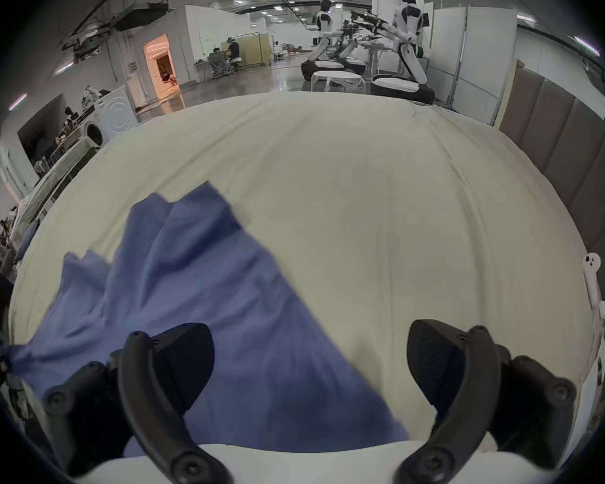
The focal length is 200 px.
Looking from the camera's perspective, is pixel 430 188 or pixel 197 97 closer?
pixel 430 188

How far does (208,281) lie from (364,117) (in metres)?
0.46

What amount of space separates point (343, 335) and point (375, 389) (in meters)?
0.05

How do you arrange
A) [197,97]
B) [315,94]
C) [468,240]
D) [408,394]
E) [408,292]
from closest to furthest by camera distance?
[408,394] → [408,292] → [468,240] → [315,94] → [197,97]

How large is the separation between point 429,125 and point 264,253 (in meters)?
0.52

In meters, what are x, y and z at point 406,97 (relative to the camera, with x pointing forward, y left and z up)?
(1.456, -1.068, 1.481)

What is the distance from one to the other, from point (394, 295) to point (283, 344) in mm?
98

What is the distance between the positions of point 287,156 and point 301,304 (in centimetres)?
22.4

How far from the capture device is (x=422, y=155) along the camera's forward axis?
27.8 centimetres

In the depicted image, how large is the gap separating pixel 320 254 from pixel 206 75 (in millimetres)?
7429

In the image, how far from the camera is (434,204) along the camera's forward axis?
0.21 metres

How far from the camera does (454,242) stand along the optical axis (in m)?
0.17

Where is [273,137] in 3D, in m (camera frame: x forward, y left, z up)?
(0.324, 0.054, 0.192)

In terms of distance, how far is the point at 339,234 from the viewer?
0.19 metres

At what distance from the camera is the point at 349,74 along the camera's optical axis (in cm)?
92.4

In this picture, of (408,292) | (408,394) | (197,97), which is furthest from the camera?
(197,97)

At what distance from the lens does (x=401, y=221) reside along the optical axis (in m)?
0.20

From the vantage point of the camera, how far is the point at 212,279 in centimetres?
16.0

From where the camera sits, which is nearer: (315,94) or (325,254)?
(325,254)

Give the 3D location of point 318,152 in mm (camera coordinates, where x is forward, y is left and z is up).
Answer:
(281, -24, 138)

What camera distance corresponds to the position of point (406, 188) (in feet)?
0.74

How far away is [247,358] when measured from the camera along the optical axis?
4.75 inches

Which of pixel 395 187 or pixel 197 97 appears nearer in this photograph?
pixel 395 187
